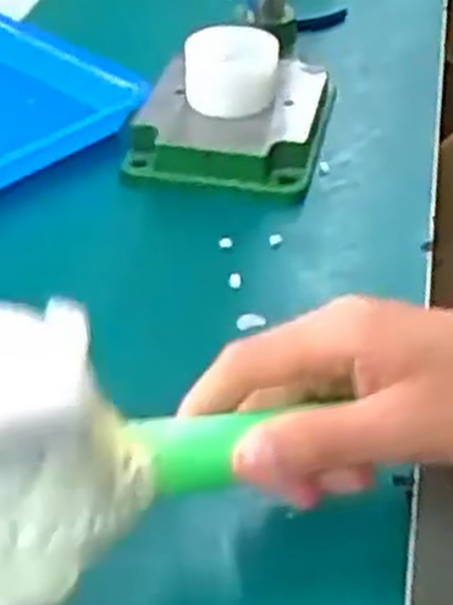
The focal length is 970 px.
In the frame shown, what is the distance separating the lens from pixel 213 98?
60.6cm

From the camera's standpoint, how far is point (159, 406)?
54.1 centimetres

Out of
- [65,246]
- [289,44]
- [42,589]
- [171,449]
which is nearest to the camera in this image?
[42,589]

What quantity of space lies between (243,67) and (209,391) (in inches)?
11.82

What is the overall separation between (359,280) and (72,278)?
0.16 metres

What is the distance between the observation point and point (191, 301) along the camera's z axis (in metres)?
0.55

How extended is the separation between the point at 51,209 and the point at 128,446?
0.30 metres

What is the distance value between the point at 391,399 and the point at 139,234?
269mm

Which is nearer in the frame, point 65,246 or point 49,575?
point 49,575

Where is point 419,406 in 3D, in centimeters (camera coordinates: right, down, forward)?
(6.7, 3.6, 34.1)

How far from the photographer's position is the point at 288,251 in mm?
561

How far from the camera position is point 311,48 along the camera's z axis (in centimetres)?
74.2

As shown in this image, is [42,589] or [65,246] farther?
[65,246]

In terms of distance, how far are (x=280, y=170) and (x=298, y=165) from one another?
12 mm

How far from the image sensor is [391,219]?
58.0 centimetres

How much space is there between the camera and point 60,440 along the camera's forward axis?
0.28m

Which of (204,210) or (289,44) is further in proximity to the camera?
(289,44)

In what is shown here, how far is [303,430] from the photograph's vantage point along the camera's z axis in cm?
34.4

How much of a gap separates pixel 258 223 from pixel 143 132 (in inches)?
4.00

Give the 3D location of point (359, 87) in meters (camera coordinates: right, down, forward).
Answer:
(0.100, -0.161, 0.716)

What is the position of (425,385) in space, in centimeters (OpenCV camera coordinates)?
(7.0, 2.9, 34.2)

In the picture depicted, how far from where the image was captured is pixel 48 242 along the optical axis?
0.57 m

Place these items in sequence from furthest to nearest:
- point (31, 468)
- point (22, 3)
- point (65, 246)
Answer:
point (22, 3)
point (65, 246)
point (31, 468)
